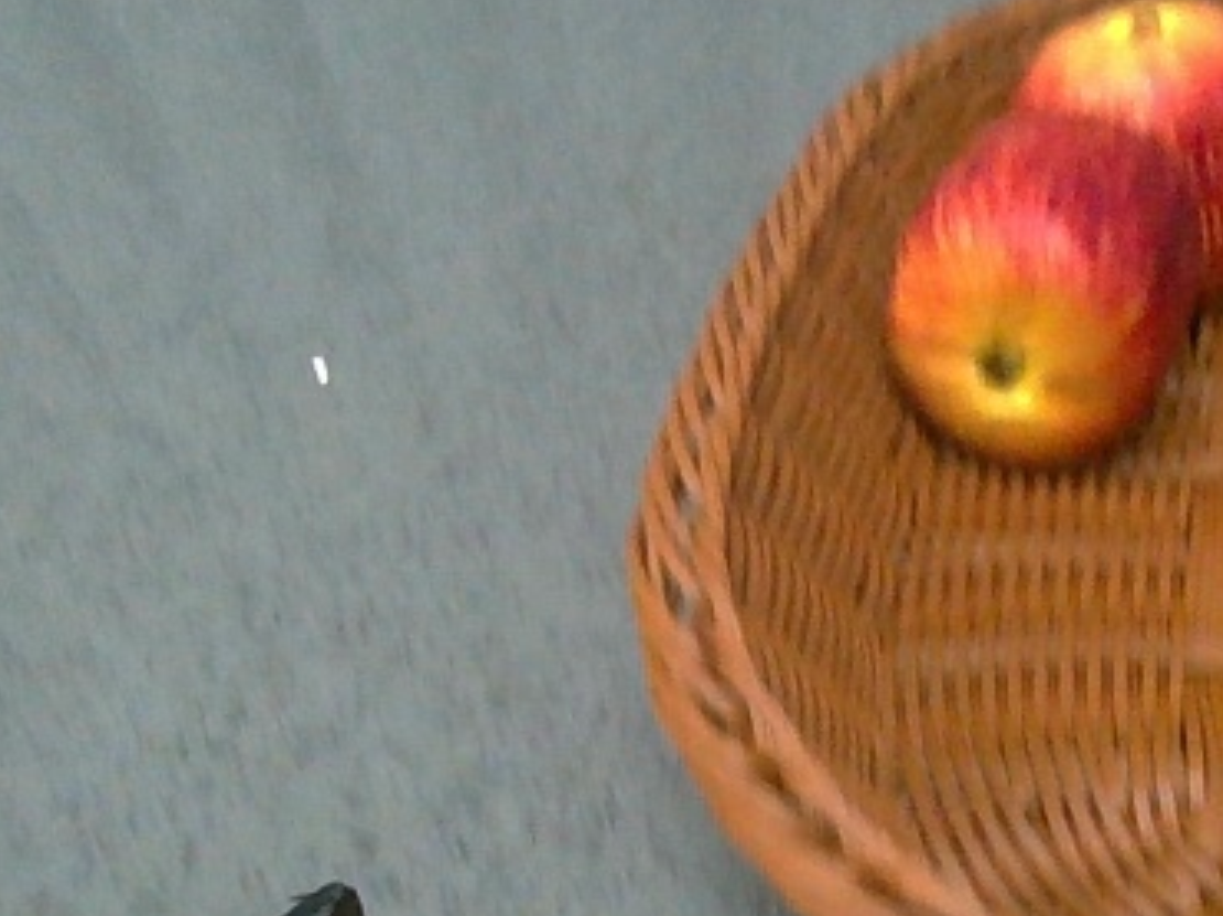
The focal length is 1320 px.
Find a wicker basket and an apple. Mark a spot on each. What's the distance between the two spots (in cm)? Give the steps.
Wicker basket: pixel (1148, 758), depth ≈ 24.1 cm
Apple: pixel (1052, 246), depth ≈ 25.4 cm
Gap in the image plane ≈ 9.9 cm
Depth gap = 25.4 - 24.1 = 1.3 cm
Straight-line distance = sqrt(gap in the image plane^2 + depth gap^2) = sqrt(9.9^2 + 1.3^2) = 10.0 cm
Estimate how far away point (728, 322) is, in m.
0.26
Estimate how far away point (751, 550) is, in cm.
23.0
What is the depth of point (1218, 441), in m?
0.30
